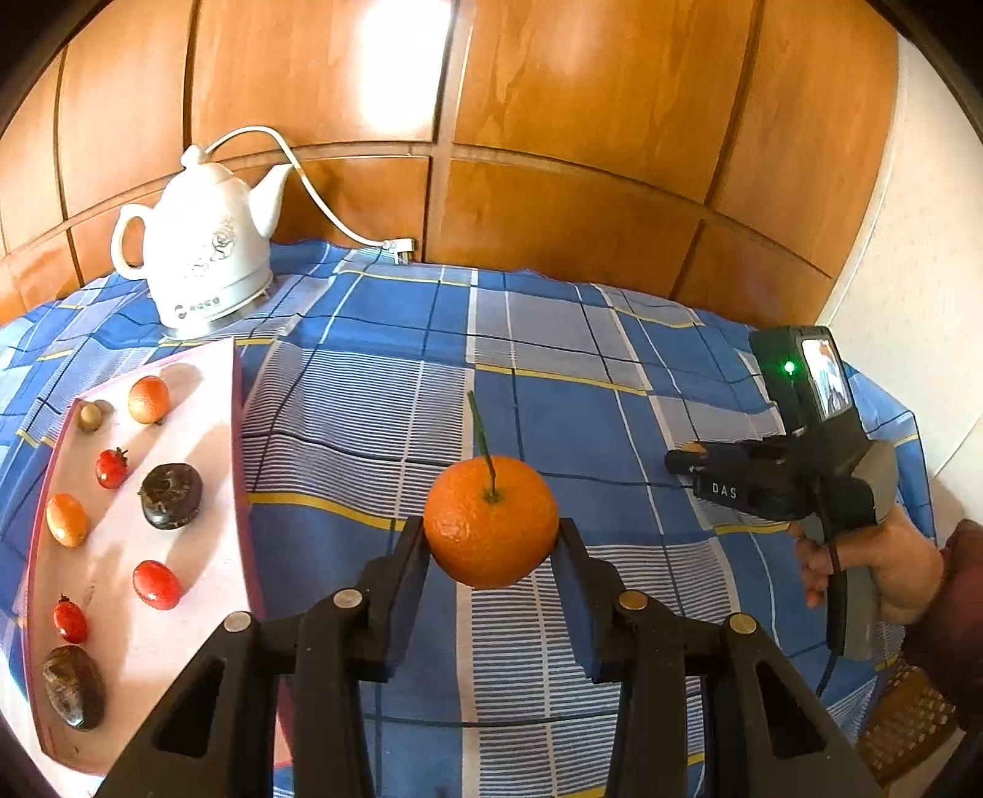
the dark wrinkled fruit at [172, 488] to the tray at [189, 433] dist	74 millimetres
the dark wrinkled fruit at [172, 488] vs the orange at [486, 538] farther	the dark wrinkled fruit
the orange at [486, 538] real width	38 millimetres
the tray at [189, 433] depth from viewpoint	216 millimetres
